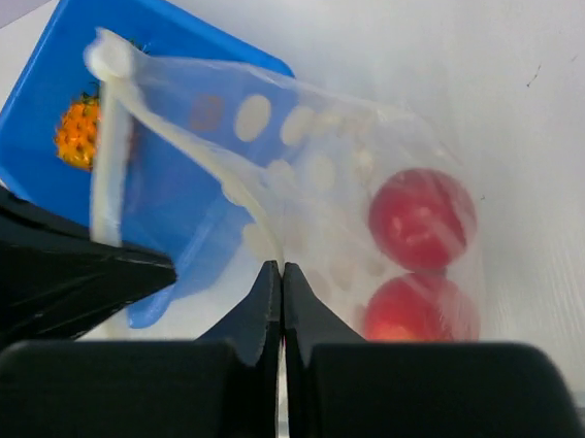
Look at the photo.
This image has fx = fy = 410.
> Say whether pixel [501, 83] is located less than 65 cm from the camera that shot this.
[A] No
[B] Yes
[B] Yes
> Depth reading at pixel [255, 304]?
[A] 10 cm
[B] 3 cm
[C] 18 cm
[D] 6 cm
[A] 10 cm
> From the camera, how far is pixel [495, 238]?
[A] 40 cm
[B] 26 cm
[A] 40 cm
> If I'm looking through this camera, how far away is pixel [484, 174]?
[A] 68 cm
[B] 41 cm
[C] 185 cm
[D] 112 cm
[B] 41 cm
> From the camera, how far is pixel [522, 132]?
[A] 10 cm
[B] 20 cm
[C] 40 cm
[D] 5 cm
[C] 40 cm
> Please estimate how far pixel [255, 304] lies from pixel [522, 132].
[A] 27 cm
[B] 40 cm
[B] 40 cm
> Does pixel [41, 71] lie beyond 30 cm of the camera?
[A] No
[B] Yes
[B] Yes
